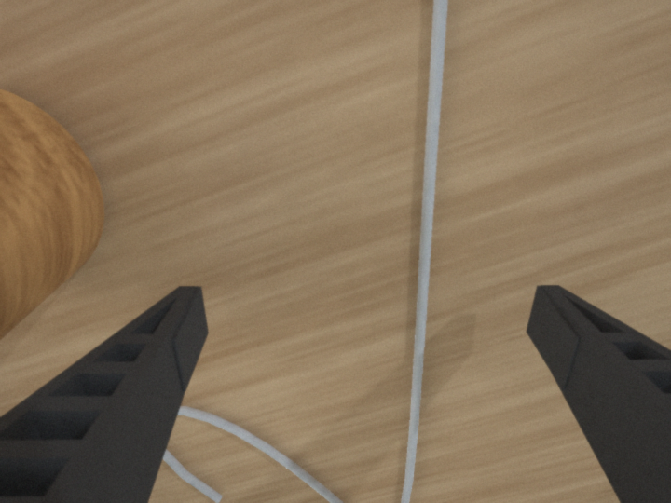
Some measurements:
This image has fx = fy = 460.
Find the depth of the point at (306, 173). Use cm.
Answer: 12.2
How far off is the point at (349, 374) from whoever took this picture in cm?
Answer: 15.0
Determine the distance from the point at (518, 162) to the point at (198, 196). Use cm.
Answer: 8.6
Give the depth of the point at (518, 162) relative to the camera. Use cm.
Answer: 12.1
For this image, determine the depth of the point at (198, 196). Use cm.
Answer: 12.4
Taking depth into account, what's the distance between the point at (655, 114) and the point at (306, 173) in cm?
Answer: 9.0
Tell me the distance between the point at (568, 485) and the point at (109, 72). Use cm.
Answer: 20.4
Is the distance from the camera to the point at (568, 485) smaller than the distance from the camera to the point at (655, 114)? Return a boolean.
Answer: false
